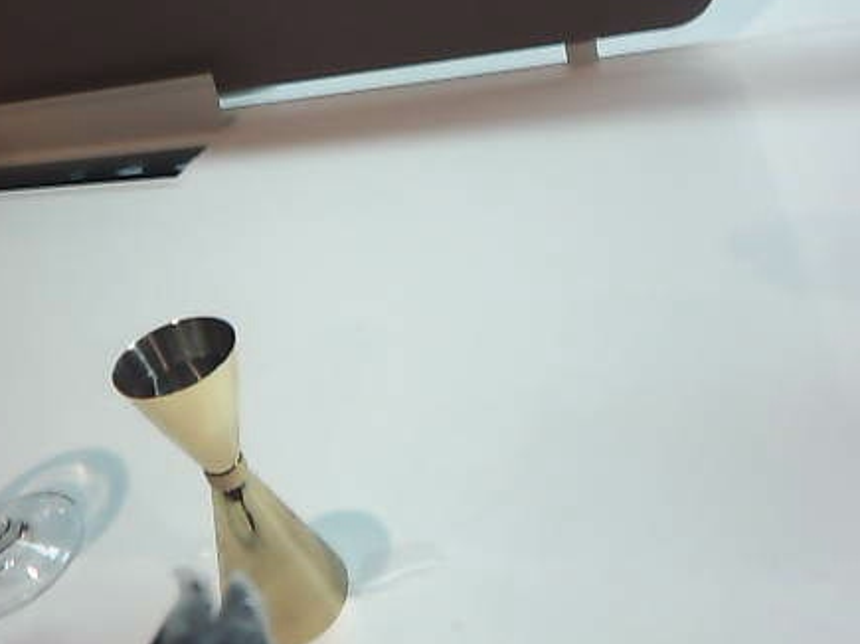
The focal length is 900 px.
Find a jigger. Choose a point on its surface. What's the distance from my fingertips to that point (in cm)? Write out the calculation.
Where the fingertips would meet: pixel (220, 599), depth ≈ 9.6 cm
Jigger: pixel (176, 372), depth ≈ 31.2 cm
Forward = object depth - fingertip depth = 31.2 - 9.6 = 21.6 cm
Right of the fingertips ≈ -3.5 cm
Down from the fingertips ≈ 0.5 cm
Straight-line distance = sqrt(forward^2 + right^2 + down^2) = sqrt(21.6^2 + (-3.5)^2 + 0.5^2) = 21.9 cm
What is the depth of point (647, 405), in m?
0.384
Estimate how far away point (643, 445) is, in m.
0.365
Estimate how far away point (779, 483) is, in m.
0.331
